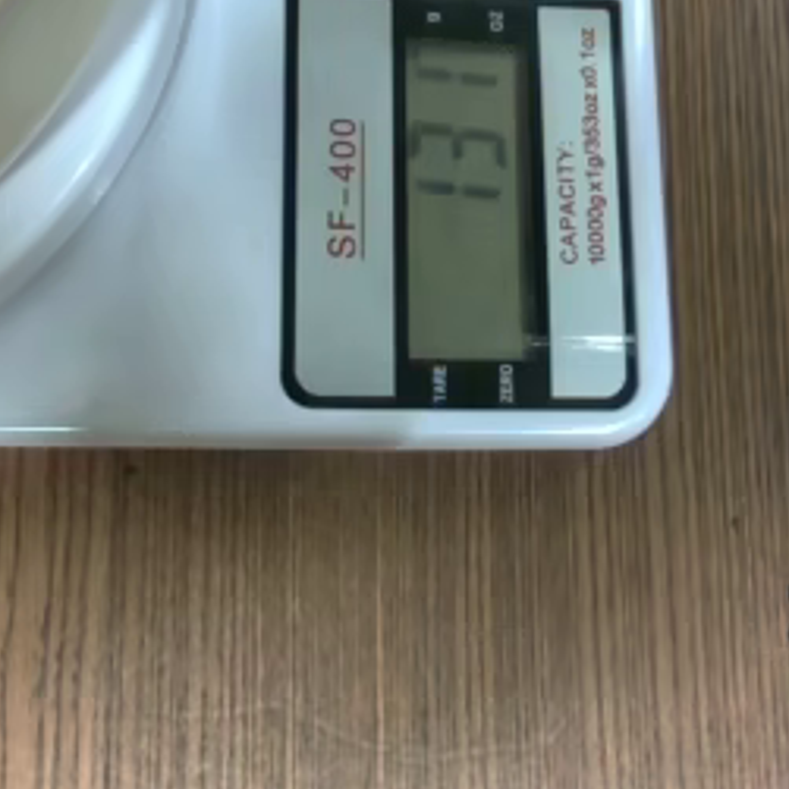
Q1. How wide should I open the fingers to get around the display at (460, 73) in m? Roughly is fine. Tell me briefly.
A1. The real-world width of the display at (460, 73) is close to 0.02 m.

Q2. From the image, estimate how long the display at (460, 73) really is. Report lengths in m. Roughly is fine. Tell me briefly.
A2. From one end to the other, the display at (460, 73) is roughly 0.05 m.

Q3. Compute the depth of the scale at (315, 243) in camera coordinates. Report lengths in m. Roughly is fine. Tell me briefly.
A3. From the lens, the scale at (315, 243) is about 0.16 m away.

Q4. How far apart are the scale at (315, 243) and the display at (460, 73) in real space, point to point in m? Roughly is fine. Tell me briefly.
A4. From the scale at (315, 243) to the display at (460, 73) it is 0.04 m.

